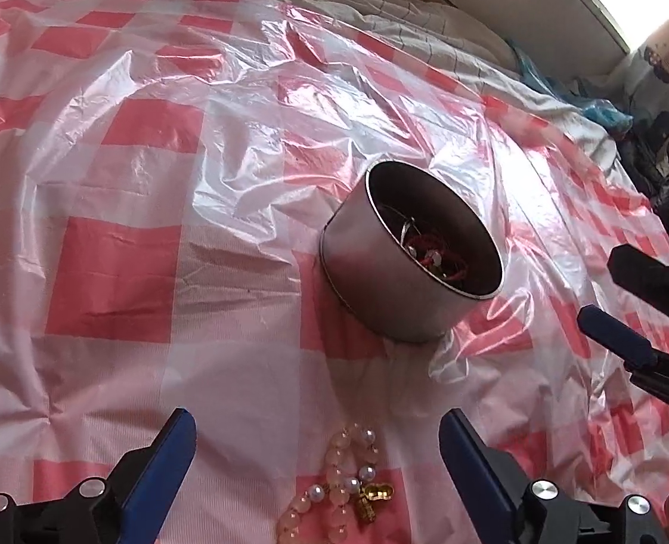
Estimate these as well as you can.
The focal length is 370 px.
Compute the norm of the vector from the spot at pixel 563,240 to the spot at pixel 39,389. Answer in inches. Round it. 18 inches
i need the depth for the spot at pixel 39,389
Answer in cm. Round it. 10 centimeters
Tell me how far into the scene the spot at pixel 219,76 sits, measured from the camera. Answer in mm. 266 millimeters
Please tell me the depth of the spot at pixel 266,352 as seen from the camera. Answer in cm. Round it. 15 centimeters
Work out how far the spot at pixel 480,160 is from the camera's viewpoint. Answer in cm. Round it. 38 centimeters
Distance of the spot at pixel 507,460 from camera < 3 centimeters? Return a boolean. False
